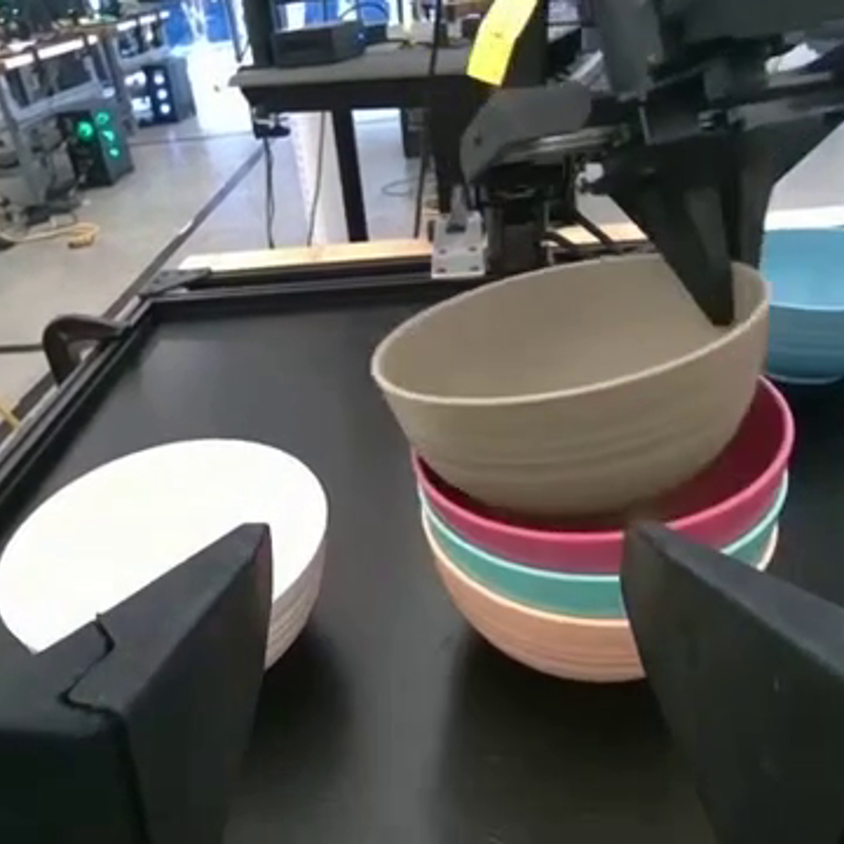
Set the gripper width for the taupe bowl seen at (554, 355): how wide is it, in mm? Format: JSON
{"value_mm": 127}

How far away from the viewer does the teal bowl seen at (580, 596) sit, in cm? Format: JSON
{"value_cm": 26.7}

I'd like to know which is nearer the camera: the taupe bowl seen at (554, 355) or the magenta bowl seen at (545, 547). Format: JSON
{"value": "magenta bowl"}

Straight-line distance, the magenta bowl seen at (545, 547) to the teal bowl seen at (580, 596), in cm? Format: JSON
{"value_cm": 2.3}

